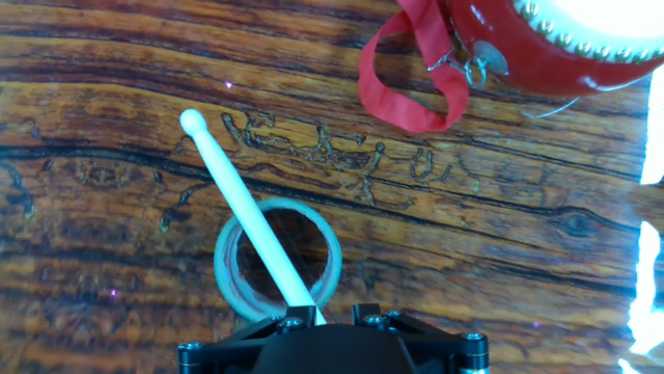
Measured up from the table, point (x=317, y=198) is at 0.0 centimeters.
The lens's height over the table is 37.4 centimeters.
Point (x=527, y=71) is 6.4 centimeters above the table.
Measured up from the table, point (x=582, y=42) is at 10.5 centimeters.
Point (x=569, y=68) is 8.3 centimeters above the table.
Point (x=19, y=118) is 0.0 centimeters above the table.
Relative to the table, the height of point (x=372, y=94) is 1.7 centimeters.
